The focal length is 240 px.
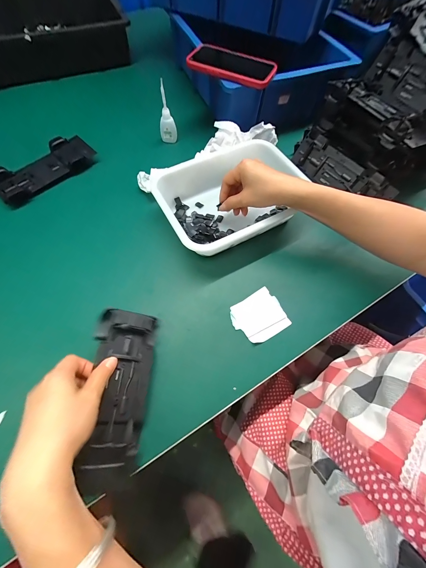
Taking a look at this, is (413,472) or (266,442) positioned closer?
(413,472)

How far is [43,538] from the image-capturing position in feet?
0.51

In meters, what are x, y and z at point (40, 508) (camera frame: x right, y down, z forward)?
(-0.117, 0.153, 0.161)

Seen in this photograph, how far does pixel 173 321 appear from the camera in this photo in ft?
1.16

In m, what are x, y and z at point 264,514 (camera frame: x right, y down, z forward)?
(0.077, 0.349, 0.358)

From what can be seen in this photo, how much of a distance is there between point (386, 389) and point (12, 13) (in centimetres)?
130.4

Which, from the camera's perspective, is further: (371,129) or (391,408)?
(371,129)

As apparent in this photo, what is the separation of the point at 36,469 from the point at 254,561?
112.4 cm

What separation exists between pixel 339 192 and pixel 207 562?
3.994 ft

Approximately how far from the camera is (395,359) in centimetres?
24.2

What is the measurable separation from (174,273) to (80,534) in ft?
0.98

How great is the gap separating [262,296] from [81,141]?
19.63 inches

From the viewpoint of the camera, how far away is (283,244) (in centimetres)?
42.9

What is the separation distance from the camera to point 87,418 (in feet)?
0.70

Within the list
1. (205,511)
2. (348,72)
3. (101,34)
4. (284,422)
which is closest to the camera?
(284,422)

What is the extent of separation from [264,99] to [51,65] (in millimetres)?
572

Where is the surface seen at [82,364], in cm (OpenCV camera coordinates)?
(-14.9, 9.2, 27.0)

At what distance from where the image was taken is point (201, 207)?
45.5cm

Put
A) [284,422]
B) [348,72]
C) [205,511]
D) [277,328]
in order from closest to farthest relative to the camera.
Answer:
[277,328]
[284,422]
[348,72]
[205,511]

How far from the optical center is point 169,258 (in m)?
0.40

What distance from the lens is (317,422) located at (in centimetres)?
27.8

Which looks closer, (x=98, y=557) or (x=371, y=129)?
(x=98, y=557)

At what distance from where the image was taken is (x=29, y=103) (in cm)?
62.3
